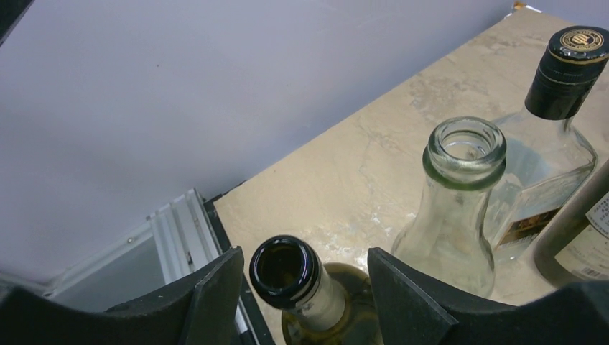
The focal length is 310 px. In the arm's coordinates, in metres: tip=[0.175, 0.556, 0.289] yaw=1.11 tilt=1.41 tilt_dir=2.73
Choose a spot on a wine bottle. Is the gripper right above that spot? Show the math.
Wine bottle: pixel (317, 305)
Spot straight below the gripper: (305, 253)
Error right in the image ≈ 0.003 m
Error up in the image ≈ -0.022 m
Image right, in the arm's axes = (cos(yaw), sin(yaw)) = (cos(1.11), sin(1.11)) = (0.445, 0.896)
Image up, in the arm's axes = (-sin(yaw), cos(yaw)) = (-0.896, 0.445)
Move = error right × image right + error up × image up = 0.003 × (0.445, 0.896) + (-0.022) × (-0.896, 0.445) = (0.021, -0.007) m
Target = tip + move = (0.175, 0.556) + (0.021, -0.007) = (0.196, 0.549) m
Distance to move = √(0.021² + (-0.007)²) = 0.022 m
Lined up (within 0.02 m)? 0.022 ≥ 0.02, so no
